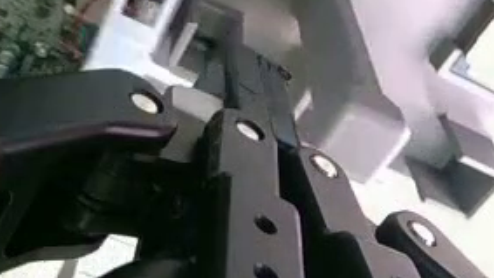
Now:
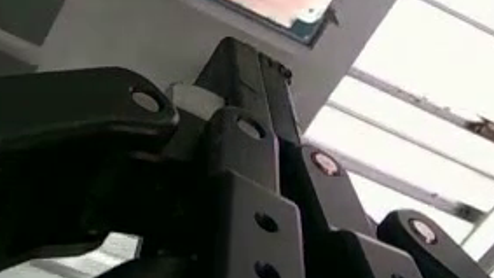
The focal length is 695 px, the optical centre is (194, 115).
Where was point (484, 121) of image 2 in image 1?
out of view
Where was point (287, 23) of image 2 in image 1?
out of view
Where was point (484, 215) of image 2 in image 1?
out of view
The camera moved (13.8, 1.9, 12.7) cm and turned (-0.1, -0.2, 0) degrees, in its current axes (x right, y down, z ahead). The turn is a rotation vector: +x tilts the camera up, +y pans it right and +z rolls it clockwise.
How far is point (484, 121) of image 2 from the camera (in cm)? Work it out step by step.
Match in image 1: out of view, so can't triangulate
Depth ~ 28.4 cm
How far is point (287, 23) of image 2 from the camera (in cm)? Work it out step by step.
Match in image 1: out of view, so can't triangulate
Depth ~ 24.2 cm
